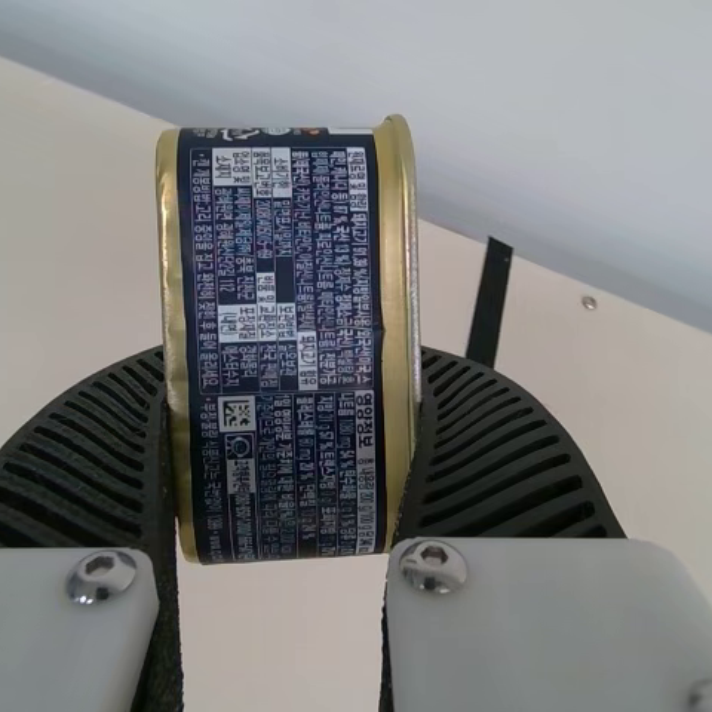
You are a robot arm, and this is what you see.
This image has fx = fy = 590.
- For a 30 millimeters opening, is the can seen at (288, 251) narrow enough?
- no
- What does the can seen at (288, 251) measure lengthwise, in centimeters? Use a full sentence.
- The real-world length of the can seen at (288, 251) comes to approximately 7.6 centimeters.
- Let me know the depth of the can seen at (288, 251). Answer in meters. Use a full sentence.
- The can seen at (288, 251) has a depth from the camera of 0.100 meters.
